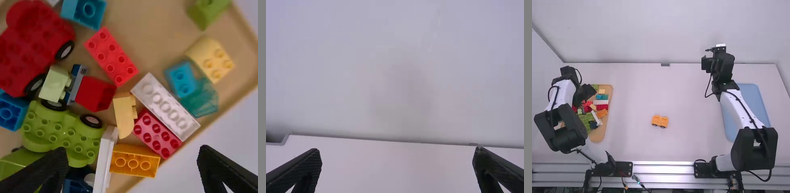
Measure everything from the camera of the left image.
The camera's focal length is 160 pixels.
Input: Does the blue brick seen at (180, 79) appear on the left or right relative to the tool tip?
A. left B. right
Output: B
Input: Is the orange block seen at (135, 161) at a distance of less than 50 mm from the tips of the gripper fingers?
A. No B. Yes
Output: A
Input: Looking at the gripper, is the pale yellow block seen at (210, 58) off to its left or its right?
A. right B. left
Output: A
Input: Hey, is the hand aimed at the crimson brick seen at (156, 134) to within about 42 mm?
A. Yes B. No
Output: B
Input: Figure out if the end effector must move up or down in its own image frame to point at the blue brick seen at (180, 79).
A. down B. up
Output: B
